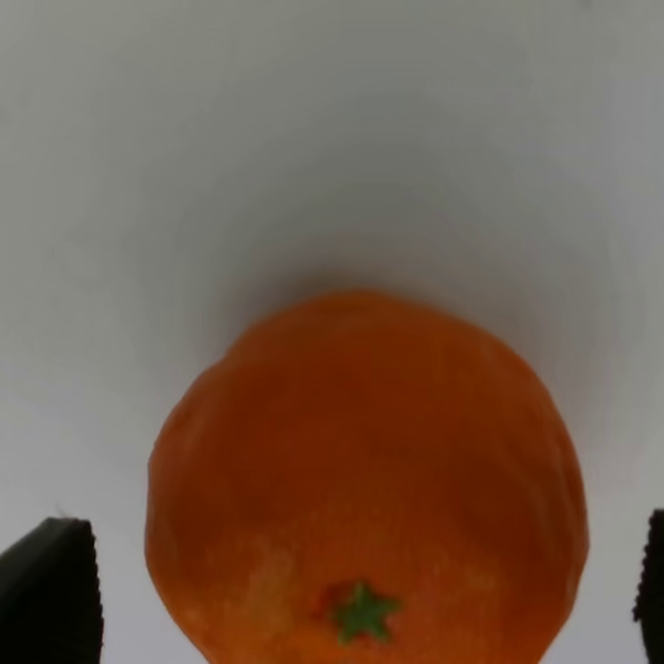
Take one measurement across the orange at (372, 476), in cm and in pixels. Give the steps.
Real size ≈ 7.4 cm
Opposite edges: (150, 476), (580, 476)
Size in the image = 580 − 150 = 430 px
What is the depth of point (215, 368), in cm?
15.0
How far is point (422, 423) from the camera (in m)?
0.128
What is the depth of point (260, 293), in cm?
16.8
